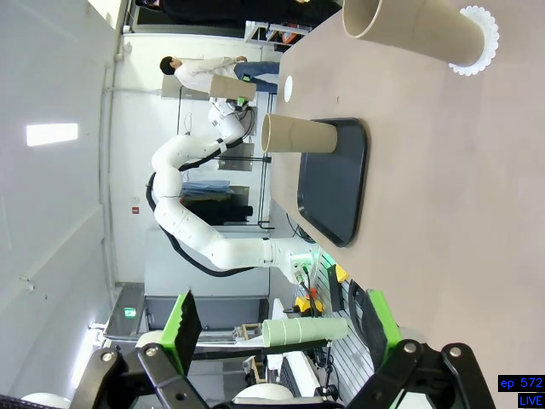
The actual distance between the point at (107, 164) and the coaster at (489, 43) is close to 14.4 feet.
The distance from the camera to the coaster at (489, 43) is 0.8 feet.
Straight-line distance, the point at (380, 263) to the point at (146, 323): 15.9 feet.
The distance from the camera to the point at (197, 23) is 7.4 feet.
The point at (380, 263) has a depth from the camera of 1.7 feet.
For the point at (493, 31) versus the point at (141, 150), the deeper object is the point at (141, 150).
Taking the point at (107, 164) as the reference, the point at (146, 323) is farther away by 2.1 feet.
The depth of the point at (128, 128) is 12.8 feet.
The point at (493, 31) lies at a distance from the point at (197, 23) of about 8.6 feet.
